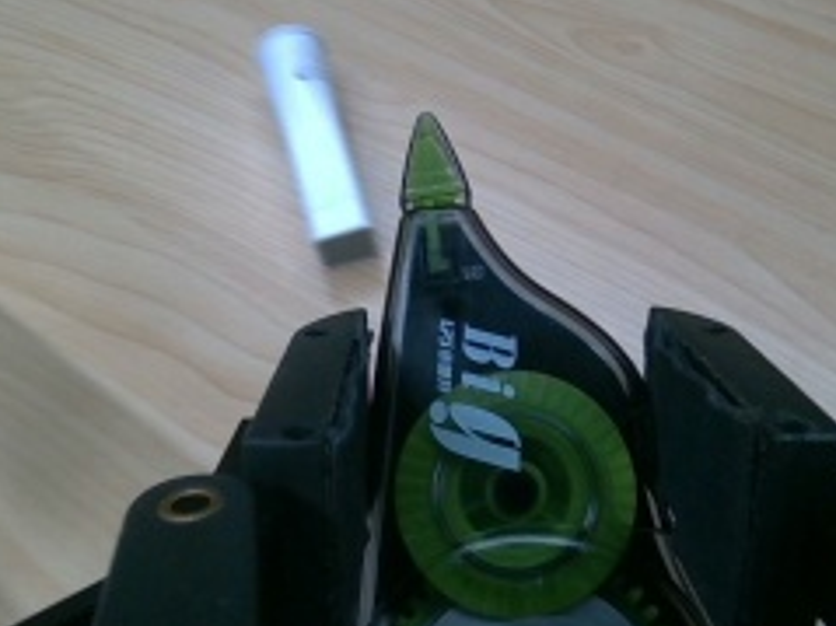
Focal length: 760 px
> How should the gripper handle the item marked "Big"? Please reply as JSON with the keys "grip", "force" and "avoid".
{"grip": "hold it by the two sides of its body", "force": "gentle but firm, so the plastic case doesn't crack or slip", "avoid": "pressing on or knocking the pointed green tip"}
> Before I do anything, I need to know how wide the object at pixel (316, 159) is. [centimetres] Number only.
1.9
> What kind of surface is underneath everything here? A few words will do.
A light wood-grain surface
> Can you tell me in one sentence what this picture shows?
A black gripper holds a dark, see-through tape dispenser with a green wheel and green tip, while a pale, silvery stick-shaped object lies on a light wood-grain surface behind it.
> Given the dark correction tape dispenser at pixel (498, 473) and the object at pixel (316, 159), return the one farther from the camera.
object at pixel (316, 159)
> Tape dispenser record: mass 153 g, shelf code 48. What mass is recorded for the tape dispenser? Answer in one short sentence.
The tape dispenser's recorded mass is 153 g.
